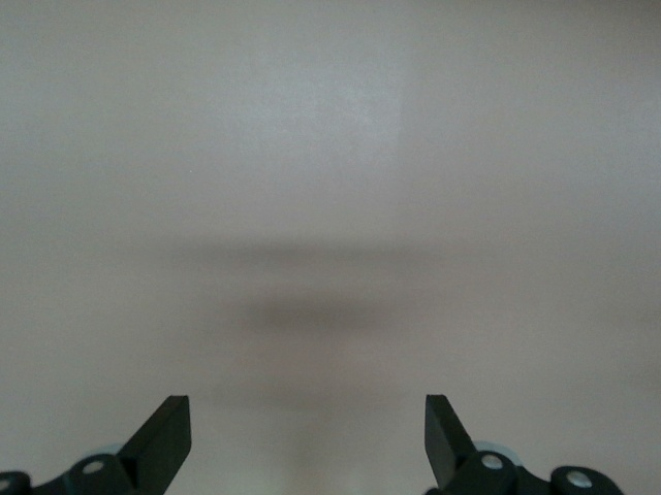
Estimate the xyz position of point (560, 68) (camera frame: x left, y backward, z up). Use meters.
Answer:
(-0.296, -0.518, 0.240)

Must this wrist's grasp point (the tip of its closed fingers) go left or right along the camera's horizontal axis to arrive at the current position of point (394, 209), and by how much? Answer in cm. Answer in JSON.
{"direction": "right", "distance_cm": 9.3}

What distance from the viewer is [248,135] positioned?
20.43 inches

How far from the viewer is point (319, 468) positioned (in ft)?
2.054

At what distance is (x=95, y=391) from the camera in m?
0.583

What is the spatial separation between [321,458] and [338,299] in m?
0.262

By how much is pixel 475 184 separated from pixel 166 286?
448 millimetres

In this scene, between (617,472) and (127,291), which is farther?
(617,472)

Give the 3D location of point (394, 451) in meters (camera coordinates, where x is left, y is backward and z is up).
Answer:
(-0.095, -0.626, -0.314)

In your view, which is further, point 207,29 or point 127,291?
point 127,291

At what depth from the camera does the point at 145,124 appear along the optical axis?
0.511 meters

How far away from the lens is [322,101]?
514 mm

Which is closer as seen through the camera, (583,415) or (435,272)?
(435,272)

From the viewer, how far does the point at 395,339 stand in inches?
23.08

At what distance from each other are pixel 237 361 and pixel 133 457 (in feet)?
1.594

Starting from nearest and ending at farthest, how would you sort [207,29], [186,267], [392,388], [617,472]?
[207,29]
[186,267]
[392,388]
[617,472]

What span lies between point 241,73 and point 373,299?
34.8cm

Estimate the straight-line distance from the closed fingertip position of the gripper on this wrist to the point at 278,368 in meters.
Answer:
0.443

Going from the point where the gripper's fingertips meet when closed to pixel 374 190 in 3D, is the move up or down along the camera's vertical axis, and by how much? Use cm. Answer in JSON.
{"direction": "up", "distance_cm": 14.6}

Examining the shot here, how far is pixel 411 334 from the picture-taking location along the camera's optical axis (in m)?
0.585

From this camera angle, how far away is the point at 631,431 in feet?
2.087

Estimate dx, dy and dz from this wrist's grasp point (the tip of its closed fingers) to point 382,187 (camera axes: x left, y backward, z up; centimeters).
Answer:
(-7.6, -37.6, 15.0)

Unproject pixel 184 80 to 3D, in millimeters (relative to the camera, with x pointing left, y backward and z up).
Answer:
(189, -502, 216)

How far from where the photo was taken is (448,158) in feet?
1.758

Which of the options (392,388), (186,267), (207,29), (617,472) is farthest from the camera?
(617,472)

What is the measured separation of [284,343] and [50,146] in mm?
405

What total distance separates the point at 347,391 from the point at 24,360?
1.537ft
